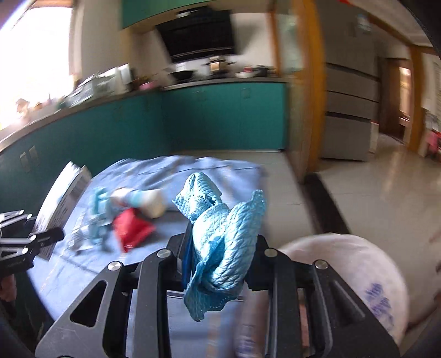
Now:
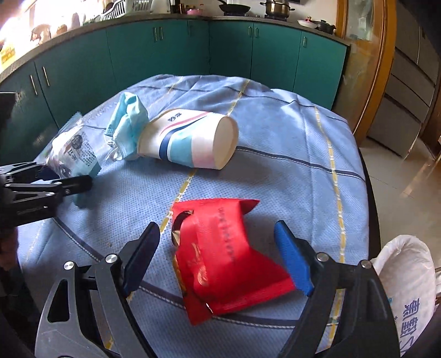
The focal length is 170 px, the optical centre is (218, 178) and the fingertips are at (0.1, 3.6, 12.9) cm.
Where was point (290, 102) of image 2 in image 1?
[207, 168]
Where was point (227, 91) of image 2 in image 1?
[163, 171]
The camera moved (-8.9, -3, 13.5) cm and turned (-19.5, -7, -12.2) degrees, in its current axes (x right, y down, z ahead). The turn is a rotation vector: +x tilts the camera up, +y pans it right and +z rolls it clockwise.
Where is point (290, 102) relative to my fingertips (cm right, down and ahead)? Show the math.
In image 1: (207, 168)
Lens distortion: too large to triangulate
Depth: about 27.6 cm
Right of the camera: about 13.5 cm
Down from the camera: about -14.2 cm
From the fingertips = (right, down, depth) - fingertips = (13.5, -14.2, 27.6) - (0.1, 3.6, 12.9) = (13.4, -17.8, 14.7) cm
Between the fingers? no
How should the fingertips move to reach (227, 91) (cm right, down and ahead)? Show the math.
In image 1: (163, 171)
Lens distortion: too large to triangulate
Depth: about 28.6 cm
Right of the camera: about 1.7 cm
Down from the camera: about -16.2 cm
From the fingertips = (right, down, depth) - fingertips = (1.7, -16.2, 28.6) - (0.1, 3.6, 12.9) = (1.6, -19.8, 15.7) cm
Between the fingers? no
